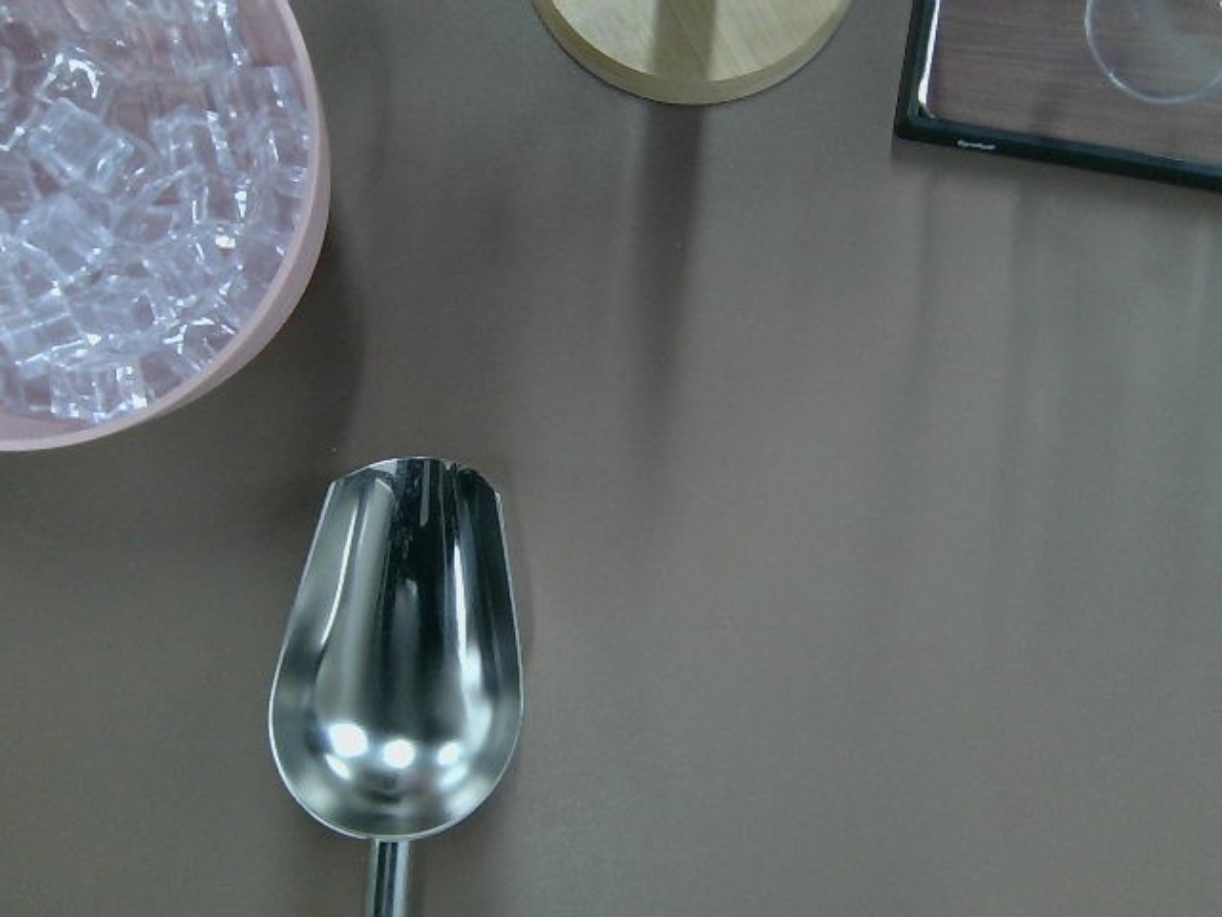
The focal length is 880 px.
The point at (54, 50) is 47 mm above the work surface.
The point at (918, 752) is 0 mm above the work surface.
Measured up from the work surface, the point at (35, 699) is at 0 mm.
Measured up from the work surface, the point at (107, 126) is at 46 mm.
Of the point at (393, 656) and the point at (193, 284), the point at (193, 284) is higher.
